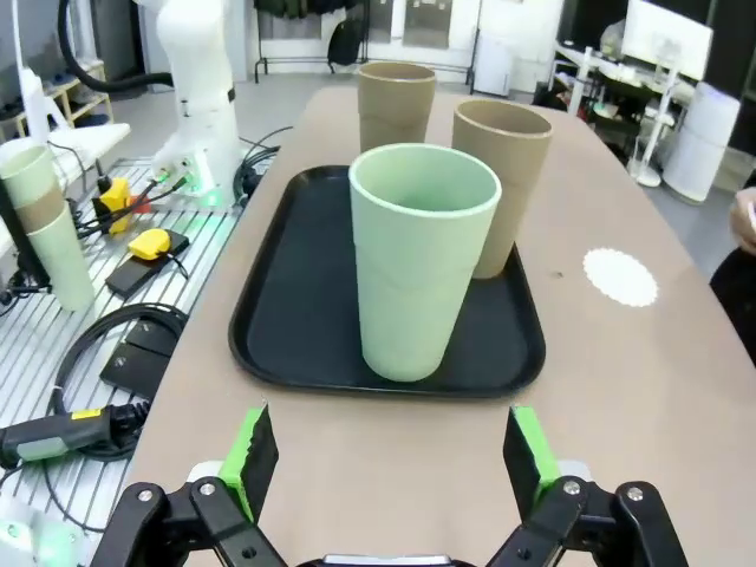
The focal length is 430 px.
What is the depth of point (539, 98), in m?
2.85
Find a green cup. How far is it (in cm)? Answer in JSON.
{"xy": [419, 253], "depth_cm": 22.3}
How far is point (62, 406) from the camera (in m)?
0.42
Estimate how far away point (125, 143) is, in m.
2.67
